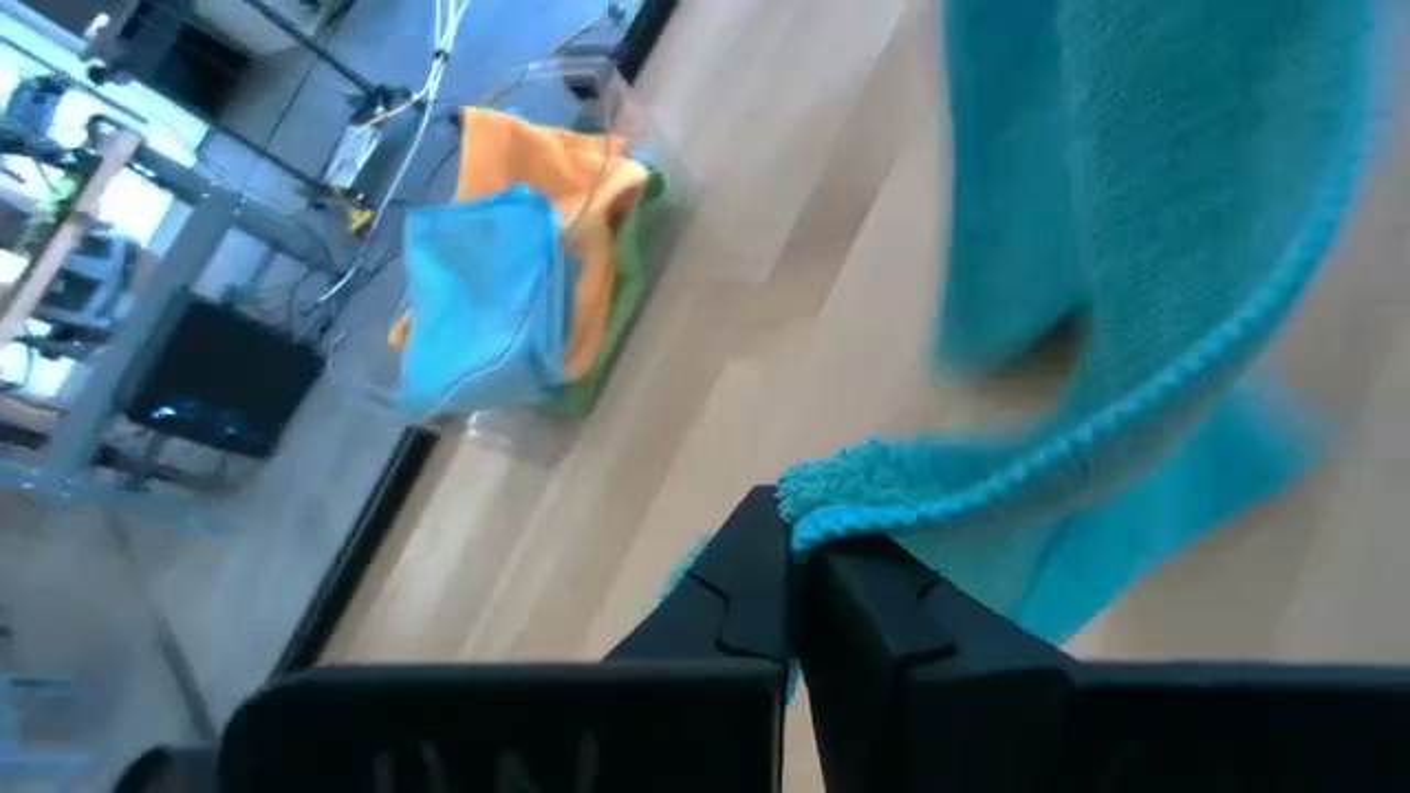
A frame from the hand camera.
If the teal towel near (1157, 117) had to be moved to sit on the centre marker, should it go right or left?
=> Left
If the camera swivels sideways, in which direction, right or left, does the blue towel near (487, 276) get centred before it is lost?
=> Left
Compared with panning right, does panning the camera left carry more or less chance of the teal towel near (1157, 117) blocking the middle of the view?
=> Less
